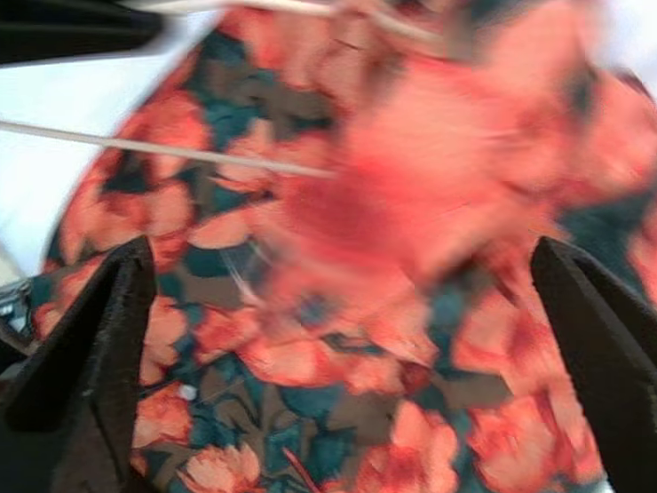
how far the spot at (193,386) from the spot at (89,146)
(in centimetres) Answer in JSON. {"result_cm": 20.6}
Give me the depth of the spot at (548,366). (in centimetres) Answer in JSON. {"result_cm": 37.9}
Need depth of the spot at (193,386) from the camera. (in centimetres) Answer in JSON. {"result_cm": 42.3}
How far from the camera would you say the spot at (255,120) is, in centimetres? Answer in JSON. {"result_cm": 42.8}
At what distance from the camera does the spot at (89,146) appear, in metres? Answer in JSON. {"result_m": 0.443}
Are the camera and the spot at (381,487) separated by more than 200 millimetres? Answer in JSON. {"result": true}
